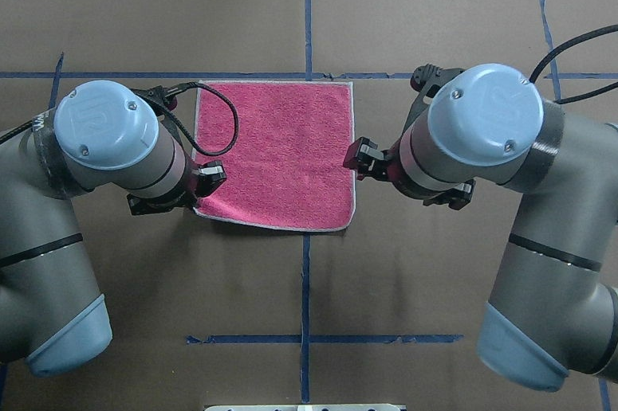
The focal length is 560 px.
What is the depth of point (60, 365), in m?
0.480
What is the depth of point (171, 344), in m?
0.755
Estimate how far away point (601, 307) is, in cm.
43.7
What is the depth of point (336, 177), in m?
0.833
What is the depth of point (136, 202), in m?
0.690
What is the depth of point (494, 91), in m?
0.416
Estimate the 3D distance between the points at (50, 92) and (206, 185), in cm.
35.1
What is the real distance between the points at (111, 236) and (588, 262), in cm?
62.8
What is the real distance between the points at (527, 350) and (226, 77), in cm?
61.7
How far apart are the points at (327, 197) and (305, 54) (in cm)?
24.2
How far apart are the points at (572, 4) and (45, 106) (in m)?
0.874
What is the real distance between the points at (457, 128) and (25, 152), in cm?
36.3
